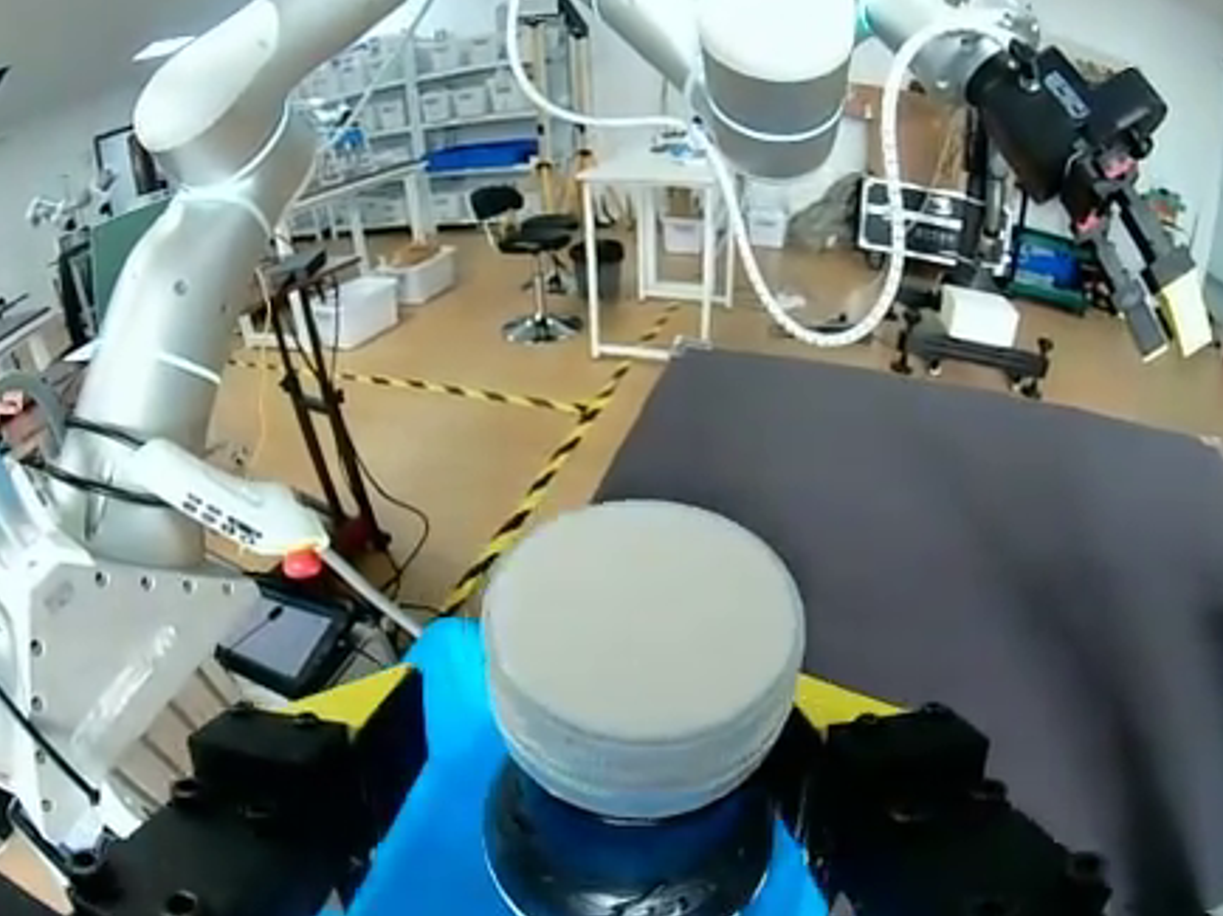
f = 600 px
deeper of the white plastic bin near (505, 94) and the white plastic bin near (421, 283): the white plastic bin near (505, 94)
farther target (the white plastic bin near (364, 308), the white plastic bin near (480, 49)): the white plastic bin near (480, 49)
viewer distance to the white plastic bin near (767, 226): 3715 millimetres
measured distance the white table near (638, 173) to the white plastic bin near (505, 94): 2395 millimetres
